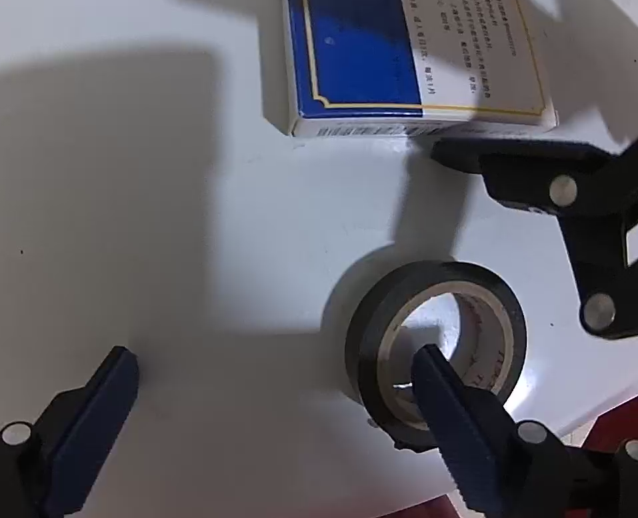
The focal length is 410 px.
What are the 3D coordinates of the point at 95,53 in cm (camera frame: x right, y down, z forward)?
(-7.1, -6.7, 10.6)

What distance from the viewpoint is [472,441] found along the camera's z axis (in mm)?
78

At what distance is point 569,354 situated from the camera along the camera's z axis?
0.443 ft

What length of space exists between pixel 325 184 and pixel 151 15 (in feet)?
0.266

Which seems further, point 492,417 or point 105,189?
point 105,189

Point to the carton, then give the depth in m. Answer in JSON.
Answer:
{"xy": [363, 59], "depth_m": 0.096}

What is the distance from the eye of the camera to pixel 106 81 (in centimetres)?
10.7

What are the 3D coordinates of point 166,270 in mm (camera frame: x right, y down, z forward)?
(-44, 4, 112)

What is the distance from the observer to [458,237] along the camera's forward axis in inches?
4.93

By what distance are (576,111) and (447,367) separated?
0.115 meters

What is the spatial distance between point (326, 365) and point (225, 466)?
0.154 feet

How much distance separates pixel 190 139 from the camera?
0.368ft

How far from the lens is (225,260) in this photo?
0.115 metres

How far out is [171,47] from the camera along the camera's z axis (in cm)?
11.0

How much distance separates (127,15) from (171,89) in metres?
0.035

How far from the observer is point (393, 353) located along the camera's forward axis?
0.407 feet

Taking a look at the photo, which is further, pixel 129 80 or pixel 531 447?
pixel 129 80

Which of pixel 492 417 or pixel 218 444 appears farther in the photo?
pixel 218 444
